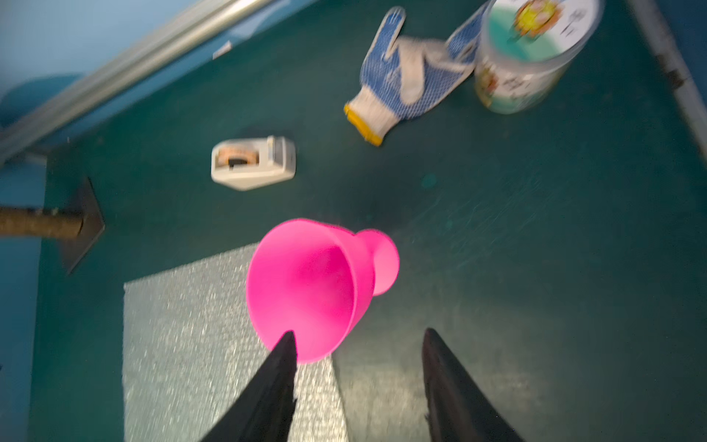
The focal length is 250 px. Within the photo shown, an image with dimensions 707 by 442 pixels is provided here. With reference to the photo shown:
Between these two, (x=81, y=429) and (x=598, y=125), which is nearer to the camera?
(x=598, y=125)

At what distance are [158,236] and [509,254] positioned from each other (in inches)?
21.95

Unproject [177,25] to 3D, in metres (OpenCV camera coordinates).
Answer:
(-0.279, -0.275, 0.392)

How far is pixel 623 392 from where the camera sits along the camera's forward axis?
0.22 m

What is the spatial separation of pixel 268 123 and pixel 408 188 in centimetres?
25.0

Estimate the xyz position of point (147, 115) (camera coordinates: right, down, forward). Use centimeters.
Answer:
(-42.9, -18.6, 51.7)

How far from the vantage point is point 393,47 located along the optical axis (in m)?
0.32

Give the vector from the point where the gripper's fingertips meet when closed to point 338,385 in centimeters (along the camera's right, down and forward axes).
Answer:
(-2.2, 15.1, 21.4)

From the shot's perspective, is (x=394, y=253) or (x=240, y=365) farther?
(x=240, y=365)

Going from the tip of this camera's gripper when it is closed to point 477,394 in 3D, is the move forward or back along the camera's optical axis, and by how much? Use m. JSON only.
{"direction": "back", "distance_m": 0.028}

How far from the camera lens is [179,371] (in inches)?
15.48

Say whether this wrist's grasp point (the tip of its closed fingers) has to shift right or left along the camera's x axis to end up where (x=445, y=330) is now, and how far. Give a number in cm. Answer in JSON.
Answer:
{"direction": "right", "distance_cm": 9.9}

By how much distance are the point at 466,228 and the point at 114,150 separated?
28.16 inches

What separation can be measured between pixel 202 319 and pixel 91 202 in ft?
1.33

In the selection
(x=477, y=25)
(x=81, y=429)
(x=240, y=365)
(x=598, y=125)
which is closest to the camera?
(x=598, y=125)

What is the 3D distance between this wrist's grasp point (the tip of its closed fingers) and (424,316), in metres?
0.22

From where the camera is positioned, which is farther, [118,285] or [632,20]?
[118,285]

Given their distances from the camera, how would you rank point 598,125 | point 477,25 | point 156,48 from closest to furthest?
point 598,125 → point 477,25 → point 156,48

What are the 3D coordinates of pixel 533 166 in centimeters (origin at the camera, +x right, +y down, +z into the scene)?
(19.6, -4.6, 26.9)

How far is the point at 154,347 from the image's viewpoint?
418 millimetres

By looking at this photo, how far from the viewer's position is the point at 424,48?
12.17 inches

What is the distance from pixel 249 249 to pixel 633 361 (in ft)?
1.46

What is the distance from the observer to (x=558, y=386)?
0.778ft

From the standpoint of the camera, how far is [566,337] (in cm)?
24.0

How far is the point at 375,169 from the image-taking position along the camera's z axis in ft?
1.08

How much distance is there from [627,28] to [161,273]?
708 millimetres

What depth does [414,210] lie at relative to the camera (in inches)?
12.02
